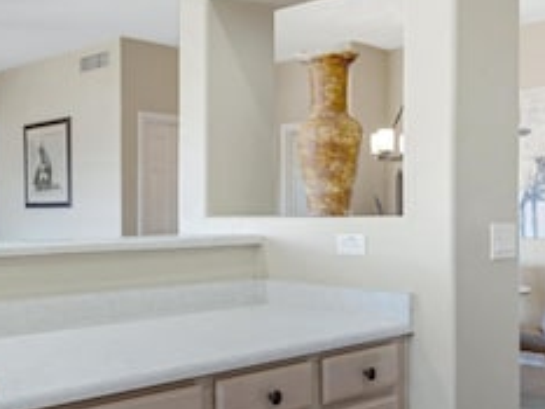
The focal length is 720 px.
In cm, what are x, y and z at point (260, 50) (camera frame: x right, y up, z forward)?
(-7, 69, 329)

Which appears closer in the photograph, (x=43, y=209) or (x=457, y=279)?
(x=457, y=279)

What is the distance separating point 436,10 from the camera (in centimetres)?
238

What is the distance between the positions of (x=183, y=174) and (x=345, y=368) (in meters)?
1.26

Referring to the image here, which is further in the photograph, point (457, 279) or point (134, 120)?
point (134, 120)

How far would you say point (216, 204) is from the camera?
10.1 feet

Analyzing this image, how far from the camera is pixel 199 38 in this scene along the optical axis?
10.2 feet

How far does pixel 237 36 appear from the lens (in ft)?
10.5

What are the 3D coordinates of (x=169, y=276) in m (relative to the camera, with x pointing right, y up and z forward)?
(-0.37, -0.26, 2.56)

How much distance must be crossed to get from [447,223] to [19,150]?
613cm

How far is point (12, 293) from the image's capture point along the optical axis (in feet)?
6.81

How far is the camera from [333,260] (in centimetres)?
268

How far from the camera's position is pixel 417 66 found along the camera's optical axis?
243 cm

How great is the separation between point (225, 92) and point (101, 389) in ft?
5.91

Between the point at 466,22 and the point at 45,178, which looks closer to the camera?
the point at 466,22

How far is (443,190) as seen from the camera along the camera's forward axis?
238 cm

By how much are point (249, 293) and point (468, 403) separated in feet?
2.77

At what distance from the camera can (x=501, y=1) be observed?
2.57m

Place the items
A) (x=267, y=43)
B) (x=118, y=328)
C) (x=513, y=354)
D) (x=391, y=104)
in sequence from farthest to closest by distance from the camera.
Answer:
(x=391, y=104) → (x=267, y=43) → (x=513, y=354) → (x=118, y=328)

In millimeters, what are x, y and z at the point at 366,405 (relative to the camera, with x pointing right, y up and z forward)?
(265, -607, 2284)

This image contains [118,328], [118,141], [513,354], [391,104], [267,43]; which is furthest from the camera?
[391,104]

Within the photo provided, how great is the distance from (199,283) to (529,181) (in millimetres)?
4514

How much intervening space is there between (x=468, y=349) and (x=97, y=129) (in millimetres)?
4987
